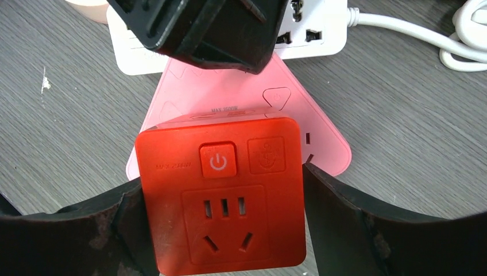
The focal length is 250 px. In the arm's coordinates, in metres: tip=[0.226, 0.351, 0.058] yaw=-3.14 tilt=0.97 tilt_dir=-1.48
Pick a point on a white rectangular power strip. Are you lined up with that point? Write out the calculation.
White rectangular power strip: pixel (312, 37)
Where the gripper would land if lowered straight down: (239, 166)
Error right in the image ≈ 0.045 m
Error up in the image ≈ 0.085 m
Image right, in the arm's axes = (cos(yaw), sin(yaw)) = (cos(-3.14), sin(-3.14)) = (-1.000, -0.002)
Image up, in the arm's axes = (-sin(yaw), cos(yaw)) = (0.002, -1.000)
Move = error right · image right + error up · image up = 0.045 · (-1.000, -0.002) + 0.085 · (0.002, -1.000) = (-0.045, -0.085) m
Goal = tip + move = (0.226, 0.351) + (-0.045, -0.085) = (0.181, 0.266) m
Length of the move = √((-0.045)² + (-0.085)²) = 0.096 m
Lined up (within 0.02 m)? 0.096 ≥ 0.02, so no
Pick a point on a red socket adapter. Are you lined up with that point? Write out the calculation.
Red socket adapter: pixel (219, 158)
Where the gripper would land if lowered straight down: (239, 166)
Error right in the image ≈ 0.000 m
Error up in the image ≈ 0.005 m
Image right, in the arm's axes = (cos(yaw), sin(yaw)) = (cos(-3.14), sin(-3.14)) = (-1.000, -0.002)
Image up, in the arm's axes = (-sin(yaw), cos(yaw)) = (0.002, -1.000)
Move = error right · image right + error up · image up = 0.000 · (-1.000, -0.002) + 0.005 · (0.002, -1.000) = (0.000, -0.005) m
Goal = tip + move = (0.226, 0.351) + (0.000, -0.005) = (0.226, 0.346) m
Length of the move = √(0.000² + (-0.005)²) = 0.005 m
Lined up (within 0.02 m)? 0.005 < 0.02, so yes
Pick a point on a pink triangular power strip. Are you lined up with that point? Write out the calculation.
Pink triangular power strip: pixel (195, 90)
Where the gripper would land if lowered straight down: (239, 166)
Error right in the image ≈ -0.026 m
Error up in the image ≈ 0.046 m
Image right, in the arm's axes = (cos(yaw), sin(yaw)) = (cos(-3.14), sin(-3.14)) = (-1.000, -0.002)
Image up, in the arm's axes = (-sin(yaw), cos(yaw)) = (0.002, -1.000)
Move = error right · image right + error up · image up = -0.026 · (-1.000, -0.002) + 0.046 · (0.002, -1.000) = (0.026, -0.046) m
Goal = tip + move = (0.226, 0.351) + (0.026, -0.046) = (0.252, 0.305) m
Length of the move = √(0.026² + (-0.046)²) = 0.053 m
Lined up (within 0.02 m)? 0.053 ≥ 0.02, so no
